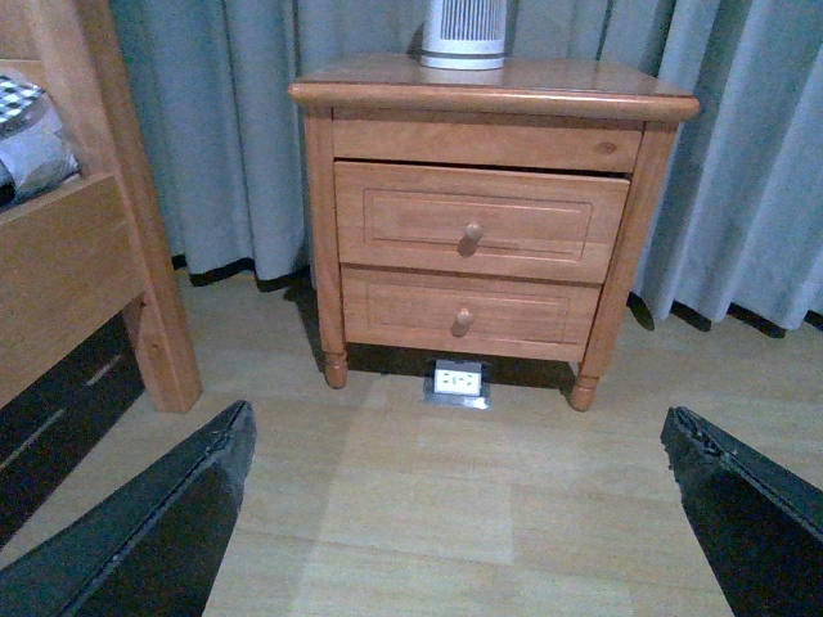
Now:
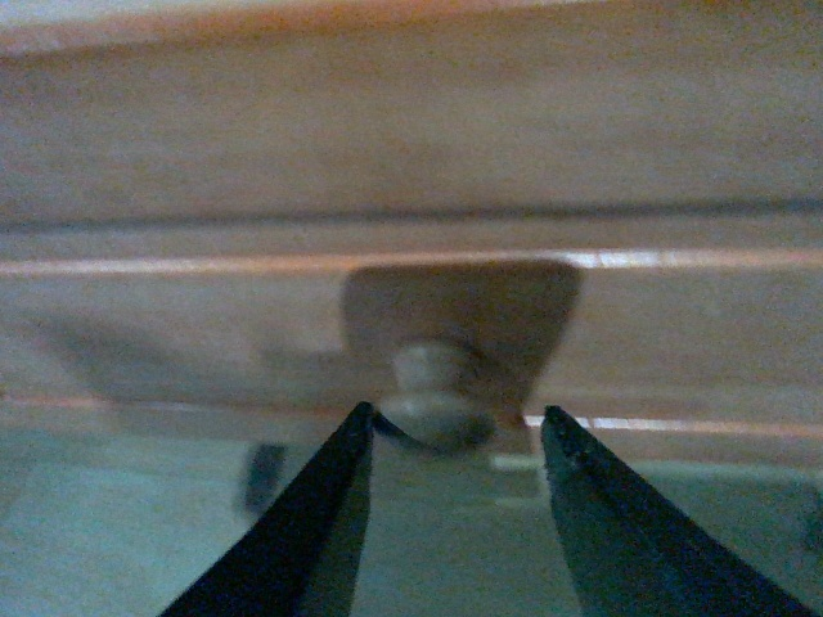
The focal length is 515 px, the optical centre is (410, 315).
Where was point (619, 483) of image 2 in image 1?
on the gripper
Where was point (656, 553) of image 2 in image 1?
on the gripper
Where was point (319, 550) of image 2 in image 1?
on the gripper
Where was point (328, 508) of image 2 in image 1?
on the gripper
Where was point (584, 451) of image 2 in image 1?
on the gripper
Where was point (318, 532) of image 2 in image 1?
on the gripper
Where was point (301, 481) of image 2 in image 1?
on the gripper
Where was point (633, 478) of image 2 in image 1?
on the gripper
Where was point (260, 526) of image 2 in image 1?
on the gripper
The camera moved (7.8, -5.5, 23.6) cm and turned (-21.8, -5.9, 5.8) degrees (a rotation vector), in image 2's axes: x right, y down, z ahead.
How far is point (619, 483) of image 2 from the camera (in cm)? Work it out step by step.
Same point in image 1: it moves with the camera, so can't triangulate
Depth ≈ 7.7 cm
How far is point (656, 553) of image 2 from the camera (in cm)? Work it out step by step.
Same point in image 1: it moves with the camera, so can't triangulate
Depth ≈ 6.8 cm
